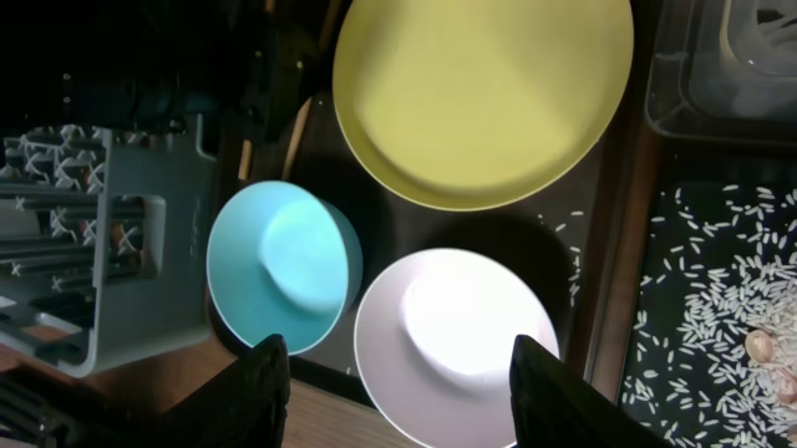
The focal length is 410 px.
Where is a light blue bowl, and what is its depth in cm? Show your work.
Position in the image: (283, 248)
Edge pixels: (212, 230), (345, 307)
Apparent size = √((345 - 212)² + (307 - 230)²) = 154 px
Actual size ≈ 11.3 cm
Distance = focal length × actual size / apparent size = 410 × 11.3 / 154 = 30.1 cm
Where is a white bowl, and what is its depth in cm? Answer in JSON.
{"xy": [450, 306], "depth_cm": 27.2}
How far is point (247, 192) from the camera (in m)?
0.284
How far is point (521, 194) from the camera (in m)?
0.245
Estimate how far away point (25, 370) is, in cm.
48.3
